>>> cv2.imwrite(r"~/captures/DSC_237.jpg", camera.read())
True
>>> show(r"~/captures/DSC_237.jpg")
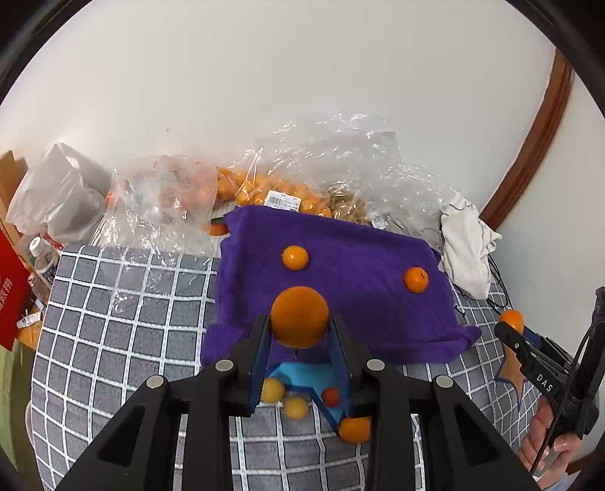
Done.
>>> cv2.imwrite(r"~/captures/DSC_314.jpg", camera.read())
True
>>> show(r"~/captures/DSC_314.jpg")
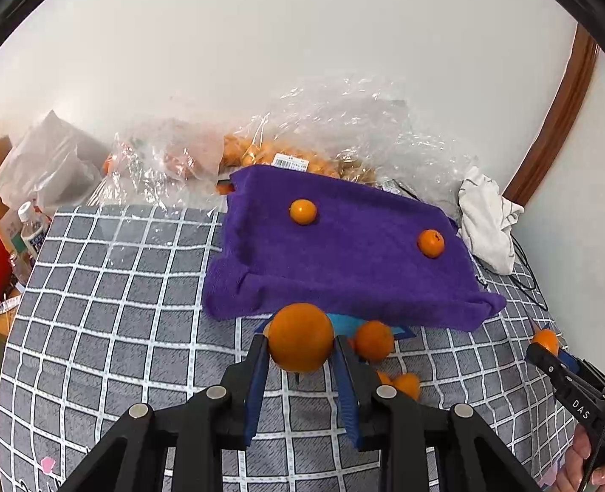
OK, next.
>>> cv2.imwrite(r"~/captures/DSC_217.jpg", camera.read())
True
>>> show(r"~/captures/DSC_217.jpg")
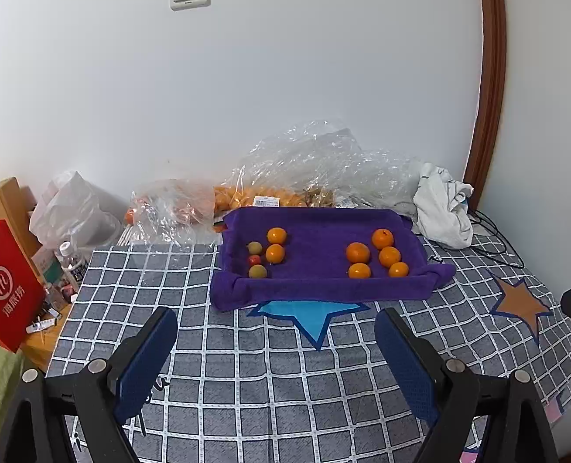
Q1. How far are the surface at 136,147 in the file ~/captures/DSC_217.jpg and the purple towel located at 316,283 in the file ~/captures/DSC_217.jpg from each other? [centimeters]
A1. 54.4 cm

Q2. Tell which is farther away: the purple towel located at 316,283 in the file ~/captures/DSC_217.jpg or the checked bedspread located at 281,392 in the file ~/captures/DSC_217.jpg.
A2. the purple towel

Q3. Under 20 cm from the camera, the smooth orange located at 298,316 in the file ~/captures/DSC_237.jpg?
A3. yes

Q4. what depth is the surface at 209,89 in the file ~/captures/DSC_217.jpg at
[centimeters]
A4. 53.1 cm

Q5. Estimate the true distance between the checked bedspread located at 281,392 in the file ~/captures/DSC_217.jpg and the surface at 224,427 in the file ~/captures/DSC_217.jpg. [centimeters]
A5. 7.9 cm

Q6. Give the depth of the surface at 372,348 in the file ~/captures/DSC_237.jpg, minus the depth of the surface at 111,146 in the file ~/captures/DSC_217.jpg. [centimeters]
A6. -32.6 cm

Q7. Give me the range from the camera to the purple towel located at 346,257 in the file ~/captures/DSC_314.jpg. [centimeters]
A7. 32.8 cm

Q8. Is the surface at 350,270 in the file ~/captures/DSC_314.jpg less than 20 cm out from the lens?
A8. no

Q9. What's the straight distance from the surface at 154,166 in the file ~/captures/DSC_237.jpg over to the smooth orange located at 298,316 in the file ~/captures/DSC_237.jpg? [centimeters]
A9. 31.7 cm

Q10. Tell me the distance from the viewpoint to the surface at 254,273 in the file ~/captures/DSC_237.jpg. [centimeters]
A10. 29.3 cm

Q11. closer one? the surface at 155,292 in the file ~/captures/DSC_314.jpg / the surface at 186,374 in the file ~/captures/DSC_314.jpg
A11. the surface at 186,374 in the file ~/captures/DSC_314.jpg

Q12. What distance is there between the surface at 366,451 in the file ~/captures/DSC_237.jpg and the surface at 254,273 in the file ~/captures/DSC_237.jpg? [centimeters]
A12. 26.1 cm

